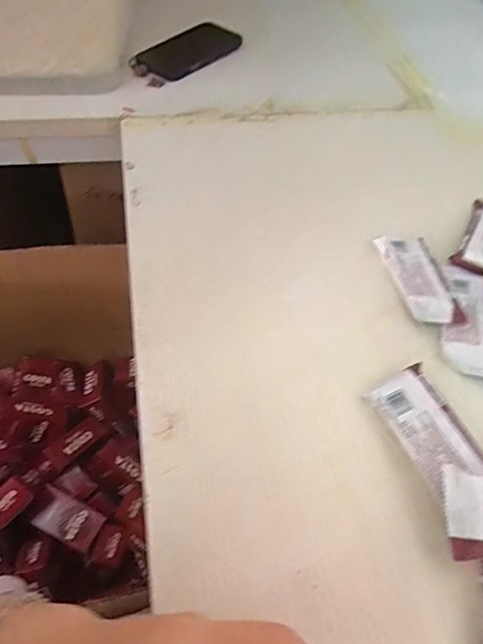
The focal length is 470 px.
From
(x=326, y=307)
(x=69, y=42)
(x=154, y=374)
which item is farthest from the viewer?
(x=69, y=42)

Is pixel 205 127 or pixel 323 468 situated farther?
pixel 205 127

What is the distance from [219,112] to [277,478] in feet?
1.495

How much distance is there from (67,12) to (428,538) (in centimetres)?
61.3

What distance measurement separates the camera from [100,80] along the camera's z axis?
2.021 feet

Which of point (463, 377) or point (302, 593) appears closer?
point (302, 593)

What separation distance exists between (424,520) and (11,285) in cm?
62.2

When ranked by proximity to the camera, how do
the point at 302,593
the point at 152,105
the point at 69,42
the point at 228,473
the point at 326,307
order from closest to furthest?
the point at 302,593, the point at 228,473, the point at 326,307, the point at 69,42, the point at 152,105

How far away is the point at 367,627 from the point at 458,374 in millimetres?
202

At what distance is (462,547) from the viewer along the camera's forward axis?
0.283m

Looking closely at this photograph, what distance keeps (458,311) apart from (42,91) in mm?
567

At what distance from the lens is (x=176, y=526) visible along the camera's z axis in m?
0.305

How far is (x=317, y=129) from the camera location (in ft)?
1.858

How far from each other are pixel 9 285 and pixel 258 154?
16.39 inches

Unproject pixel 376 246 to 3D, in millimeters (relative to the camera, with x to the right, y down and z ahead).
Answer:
(132, -73, 457)

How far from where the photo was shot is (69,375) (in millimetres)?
822

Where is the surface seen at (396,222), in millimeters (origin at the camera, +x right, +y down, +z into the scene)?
(158, -101, 476)

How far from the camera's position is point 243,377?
14.69 inches

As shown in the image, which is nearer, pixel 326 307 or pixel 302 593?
pixel 302 593

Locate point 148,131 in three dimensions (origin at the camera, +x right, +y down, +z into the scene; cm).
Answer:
(-11.1, -22.8, 56.2)

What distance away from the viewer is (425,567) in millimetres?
296

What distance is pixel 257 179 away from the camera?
0.505 m

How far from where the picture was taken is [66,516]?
0.691 meters
